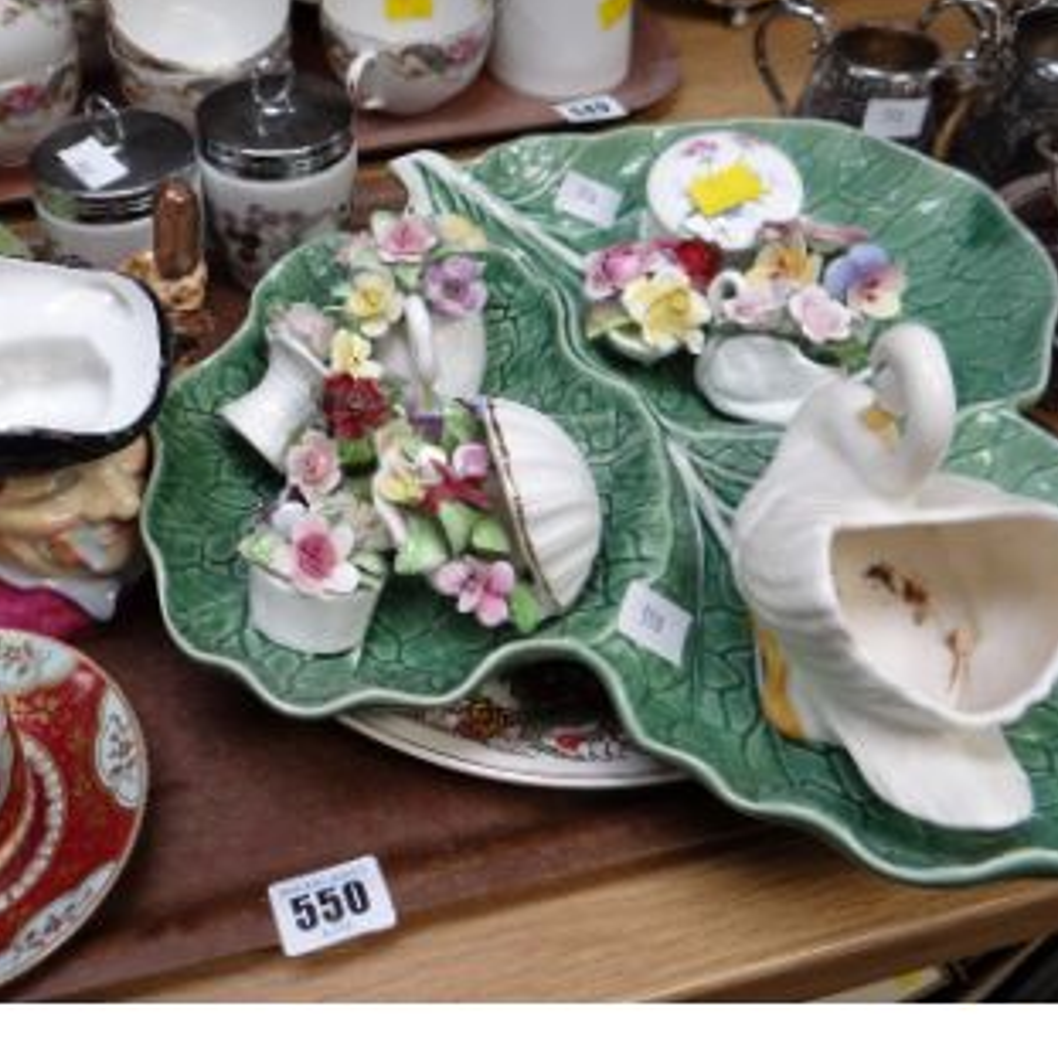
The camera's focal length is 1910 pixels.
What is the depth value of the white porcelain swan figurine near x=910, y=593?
58.4cm
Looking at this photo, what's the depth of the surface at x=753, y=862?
58.5cm
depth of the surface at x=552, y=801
59.6cm
